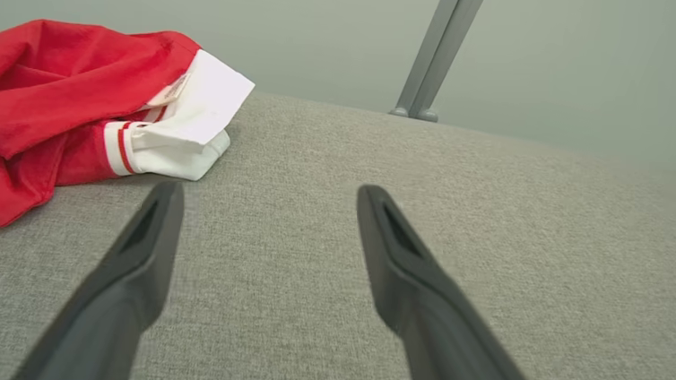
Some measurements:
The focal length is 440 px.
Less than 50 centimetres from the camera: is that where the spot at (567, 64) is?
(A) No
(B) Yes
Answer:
A
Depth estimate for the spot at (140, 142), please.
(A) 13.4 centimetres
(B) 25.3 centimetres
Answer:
B
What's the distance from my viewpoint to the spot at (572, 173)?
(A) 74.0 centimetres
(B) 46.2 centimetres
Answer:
B
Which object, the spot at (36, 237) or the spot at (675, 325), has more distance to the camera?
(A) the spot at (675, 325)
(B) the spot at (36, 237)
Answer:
A
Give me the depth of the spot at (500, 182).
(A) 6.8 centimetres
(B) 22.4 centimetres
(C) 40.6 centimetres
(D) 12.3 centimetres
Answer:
C
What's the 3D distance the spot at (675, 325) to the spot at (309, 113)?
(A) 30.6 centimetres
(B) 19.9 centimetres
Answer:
A
